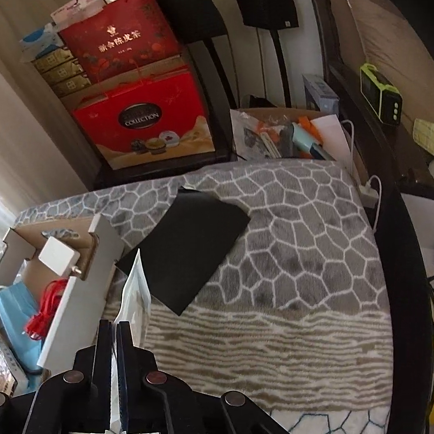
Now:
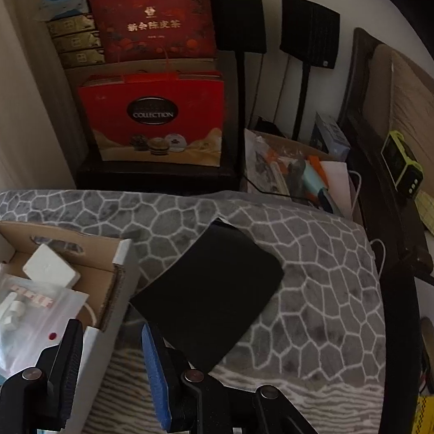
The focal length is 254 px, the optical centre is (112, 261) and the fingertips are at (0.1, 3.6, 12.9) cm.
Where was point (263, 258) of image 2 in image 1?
[226, 209]
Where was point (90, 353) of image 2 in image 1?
[70, 296]
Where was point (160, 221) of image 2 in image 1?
[140, 202]
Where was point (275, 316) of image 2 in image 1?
[242, 256]
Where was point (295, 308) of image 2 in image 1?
[263, 246]
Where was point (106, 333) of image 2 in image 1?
[87, 282]
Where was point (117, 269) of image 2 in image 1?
[93, 237]
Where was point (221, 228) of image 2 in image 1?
[186, 194]
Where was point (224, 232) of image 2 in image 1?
[189, 196]
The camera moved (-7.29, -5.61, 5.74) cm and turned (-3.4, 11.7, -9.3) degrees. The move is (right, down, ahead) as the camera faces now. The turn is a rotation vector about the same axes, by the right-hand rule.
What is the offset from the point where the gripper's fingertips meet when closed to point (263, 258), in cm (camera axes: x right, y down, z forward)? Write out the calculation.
In image 1: (226, 209)
Lens distortion: too large to triangulate
Depth ≈ 23.3 cm
Right of the camera ≈ 15.9 cm
Down from the camera ≈ -0.3 cm
From the fingertips = (right, down, depth) − fingertips = (15.9, -0.3, 23.3) − (0.1, 3.6, 12.9) = (15.8, -3.9, 10.4) cm
Is that point where the fingertips would close? no
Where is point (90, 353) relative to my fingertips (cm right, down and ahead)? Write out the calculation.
In image 1: (70, 296)
Lens distortion: small
Corrected for the turn = (70, 296) rotated by (3.4, -11.7, 9.3) degrees = (10, 270)
Shift in y = 270 − 353 = -83 px
Pixels from centre = 270 − 261 = 9 px
Depth = (focal length × move down − pixels from centre × move ahead) ÷ shift = (254 × (-5.61) − 9 × 5.74) ÷ (-83) = (-1424.94 − 51.66) ÷ (-83) = -1476.6 ÷ (-83) = 17.8 cm
Right of the camera ≈ -1.6 cm
Down from the camera ≈ 6.7 cm
From the fingertips = (right, down, depth) − fingertips = (-1.6, 6.7, 17.8) − (0.1, 3.6, 12.9) = (-1.7, 3.1, 4.9) cm
Is that point where the fingertips would close? no
